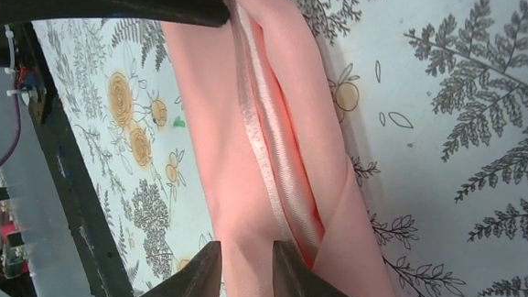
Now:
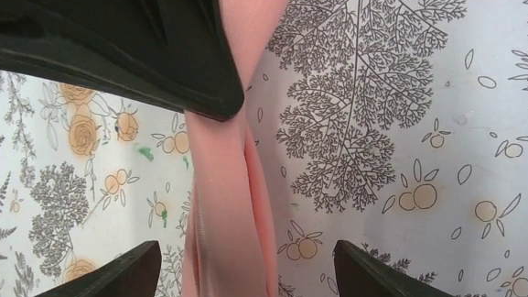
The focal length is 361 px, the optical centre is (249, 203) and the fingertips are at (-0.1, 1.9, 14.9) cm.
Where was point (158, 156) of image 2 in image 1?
[186, 117]
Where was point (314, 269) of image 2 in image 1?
[367, 116]
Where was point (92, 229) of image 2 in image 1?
[176, 225]
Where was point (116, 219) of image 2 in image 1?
[186, 202]
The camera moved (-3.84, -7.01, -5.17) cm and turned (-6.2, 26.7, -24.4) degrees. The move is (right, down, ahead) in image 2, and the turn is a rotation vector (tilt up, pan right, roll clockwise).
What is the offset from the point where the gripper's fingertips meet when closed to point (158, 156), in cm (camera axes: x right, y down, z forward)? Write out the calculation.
Same point in image 1: (186, 117)
Lens distortion: small
With the camera's turn undone = (186, 117) rotated by (6.2, -26.7, 24.4) degrees = (47, -10)
Disparity in y = -10 − 156 = -166 px
Pixels from centre = -10 − 203 = -213 px
Depth = (focal length × move down − pixels from centre × move ahead) / disparity = (361 × (-7.01) − (-213) × (-5.17)) / (-166) = (-2530.61 − 1101.21) / (-166) = -3631.82 / (-166) = 21.9 cm
Right of the camera = (x − centre x) × depth / focal length = (158 − 249) × 21.9 / 361 = -5.5 cm
Down from the camera = (y − centre y) × depth / focal length = (156 − 203) × 21.9 / 361 = -2.9 cm
From the fingertips = (right, down, depth) − fingertips = (-5.5, -2.9, 21.9) − (-0.1, 1.9, 14.9) = (-5.4, -4.8, 7.0) cm
Between the fingers? no
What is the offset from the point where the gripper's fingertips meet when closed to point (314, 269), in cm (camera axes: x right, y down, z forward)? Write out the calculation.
Same point in image 1: (367, 116)
Lens distortion: small
With the camera's turn undone = (367, 116) rotated by (6.2, -26.7, 24.4) degrees = (233, 101)
Disparity in y = 101 − 269 = -168 px
Pixels from centre = 101 − 203 = -102 px
Depth = (focal length × move down − pixels from centre × move ahead) / disparity = (361 × (-7.01) − (-102) × (-5.17)) / (-168) = (-2530.61 − 527.34) / (-168) = -3057.95 / (-168) = 18.2 cm
Right of the camera = (x − centre x) × depth / focal length = (314 − 249) × 18.2 / 361 = 3.3 cm
Down from the camera = (y − centre y) × depth / focal length = (269 − 203) × 18.2 / 361 = 3.3 cm
From the fingertips = (right, down, depth) − fingertips = (3.3, 3.3, 18.2) − (-0.1, 1.9, 14.9) = (3.4, 1.4, 3.3) cm
Between the fingers? no
